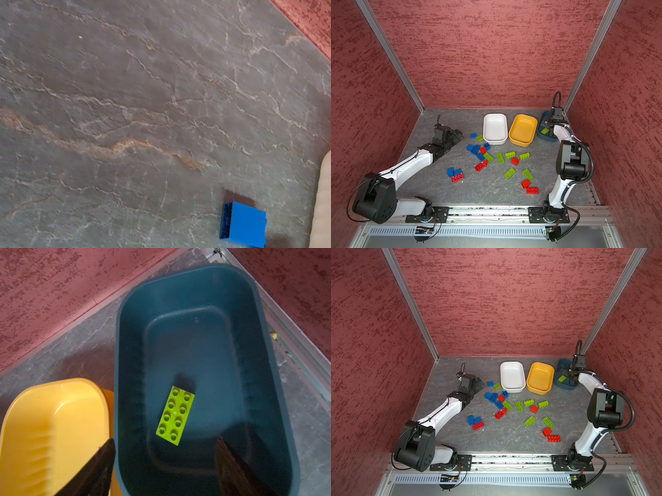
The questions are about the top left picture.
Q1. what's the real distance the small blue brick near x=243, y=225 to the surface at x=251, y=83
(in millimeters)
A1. Around 155 mm.

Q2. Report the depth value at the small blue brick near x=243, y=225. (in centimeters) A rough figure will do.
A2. Around 24 cm.

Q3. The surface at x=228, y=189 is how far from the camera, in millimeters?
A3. Around 263 mm.

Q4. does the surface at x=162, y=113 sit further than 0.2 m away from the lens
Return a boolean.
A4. True

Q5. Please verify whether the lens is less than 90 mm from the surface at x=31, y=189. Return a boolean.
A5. False

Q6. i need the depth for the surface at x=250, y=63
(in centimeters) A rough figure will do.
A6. Around 33 cm.

